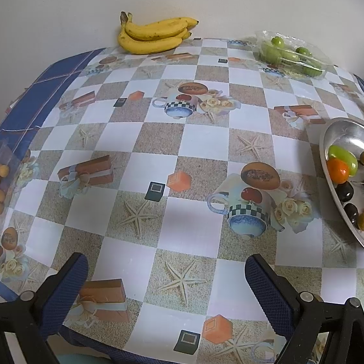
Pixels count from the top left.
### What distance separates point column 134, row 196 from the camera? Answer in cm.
Point column 134, row 196 sits about 24.1 centimetres away.

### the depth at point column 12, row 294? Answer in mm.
It's 165 millimetres away.

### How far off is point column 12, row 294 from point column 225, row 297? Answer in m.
Roughly 0.285 metres in a straight line.

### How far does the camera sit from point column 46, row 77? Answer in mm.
It's roughly 487 millimetres from the lens.

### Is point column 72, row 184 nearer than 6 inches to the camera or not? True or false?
False.

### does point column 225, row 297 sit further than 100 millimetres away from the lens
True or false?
True.

